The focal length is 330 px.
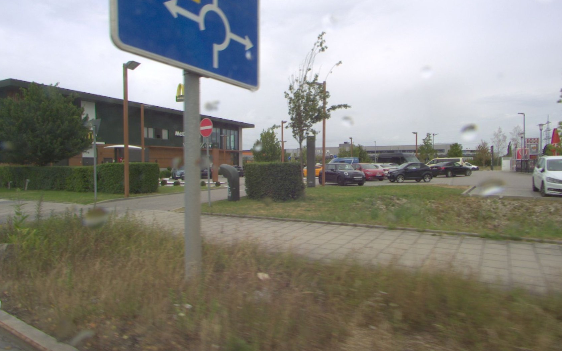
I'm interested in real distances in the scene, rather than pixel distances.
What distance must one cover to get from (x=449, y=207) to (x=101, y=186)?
672 inches

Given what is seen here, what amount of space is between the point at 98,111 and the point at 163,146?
30.1 feet

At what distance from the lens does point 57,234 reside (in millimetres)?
6064

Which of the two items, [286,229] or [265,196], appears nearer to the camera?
[286,229]

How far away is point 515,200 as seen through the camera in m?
12.5

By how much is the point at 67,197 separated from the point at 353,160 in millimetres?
45696

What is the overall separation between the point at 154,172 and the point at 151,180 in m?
0.41

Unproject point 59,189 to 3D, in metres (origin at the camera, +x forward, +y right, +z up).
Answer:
(19.53, -12.85, -0.80)

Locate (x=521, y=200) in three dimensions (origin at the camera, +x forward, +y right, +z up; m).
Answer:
(12.48, 9.34, -0.94)

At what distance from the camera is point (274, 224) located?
793 centimetres

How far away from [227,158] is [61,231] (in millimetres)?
56066

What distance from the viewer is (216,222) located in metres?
8.40

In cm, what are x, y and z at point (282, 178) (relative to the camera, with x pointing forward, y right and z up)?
(1245, 8, -11)

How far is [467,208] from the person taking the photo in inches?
495

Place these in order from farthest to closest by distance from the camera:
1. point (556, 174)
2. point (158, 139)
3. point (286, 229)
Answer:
point (158, 139) → point (556, 174) → point (286, 229)

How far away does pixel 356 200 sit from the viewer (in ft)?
36.9

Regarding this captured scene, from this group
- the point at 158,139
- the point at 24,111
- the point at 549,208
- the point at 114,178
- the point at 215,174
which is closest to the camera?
the point at 549,208

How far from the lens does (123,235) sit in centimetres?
626

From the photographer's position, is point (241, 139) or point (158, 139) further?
point (241, 139)

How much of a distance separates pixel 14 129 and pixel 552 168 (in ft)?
87.6

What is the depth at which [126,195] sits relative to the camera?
50.4 feet

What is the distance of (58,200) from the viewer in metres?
13.9

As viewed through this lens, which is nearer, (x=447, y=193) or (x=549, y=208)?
(x=549, y=208)
